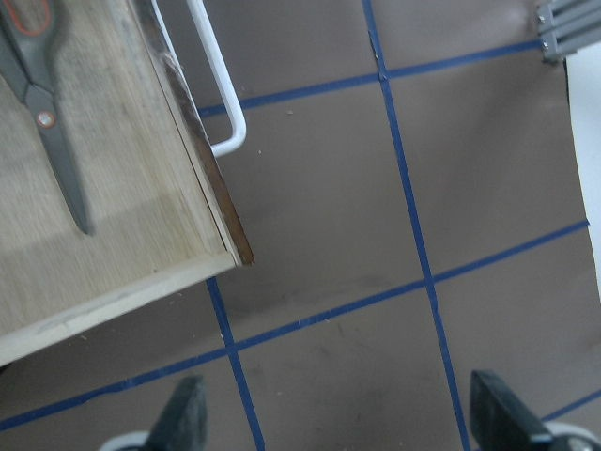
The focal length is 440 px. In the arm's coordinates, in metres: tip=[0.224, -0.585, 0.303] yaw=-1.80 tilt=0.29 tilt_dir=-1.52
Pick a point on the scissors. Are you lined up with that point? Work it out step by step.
Scissors: at (23, 47)
Going straight down, the gripper lands at: (237, 276)
Gap right in the image ≈ -0.148 m
Gap up in the image ≈ 0.174 m
Image right, in the arm's axes = (cos(yaw), sin(yaw)) = (cos(-1.80), sin(-1.80)) = (-0.227, -0.974)
Image up, in the arm's axes = (-sin(yaw), cos(yaw)) = (0.974, -0.227)
Move = gap right × image right + gap up × image up = -0.148 × (-0.227, -0.974) + 0.174 × (0.974, -0.227) = (0.203, 0.105) m
New position = tip + move = (0.224, -0.585) + (0.203, 0.105) = (0.427, -0.480) m
Length of the move = √(0.203² + 0.105²) = 0.229 m
Lined up (within 0.02 m)? 0.229 ≥ 0.02, so no
